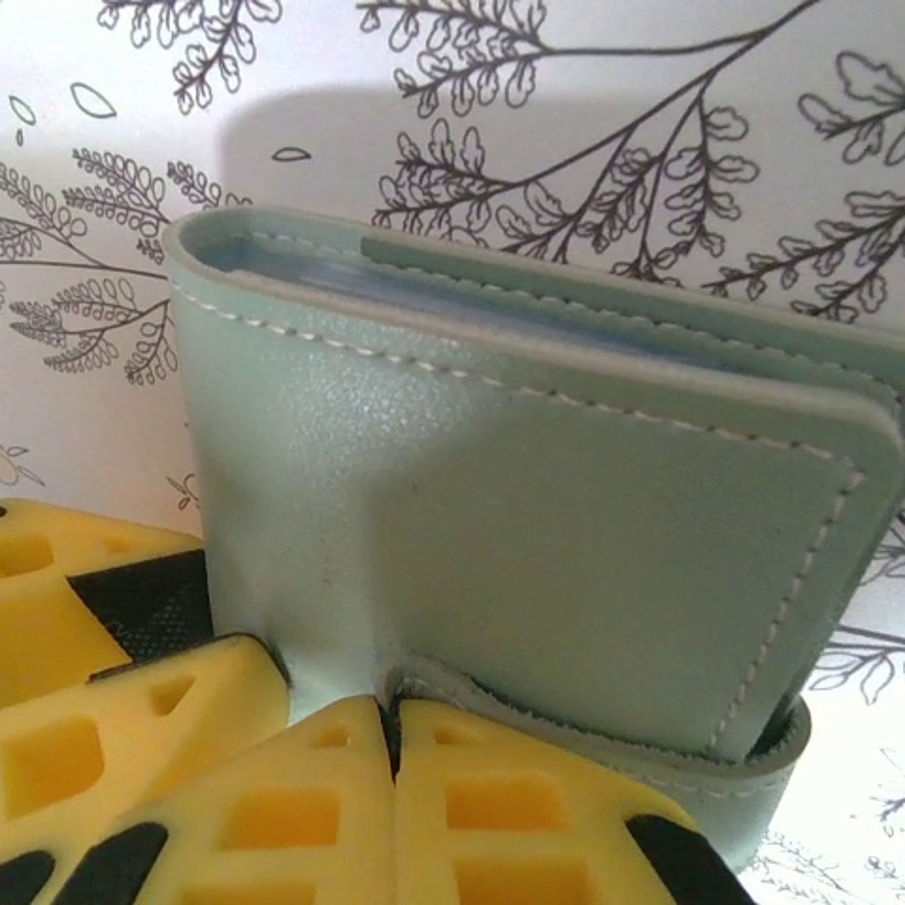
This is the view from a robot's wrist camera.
How much jaw opening does the sage-green folding card holder require?
Answer: 6.8 cm
Report the depth value at the sage-green folding card holder.
Answer: 6.6 cm
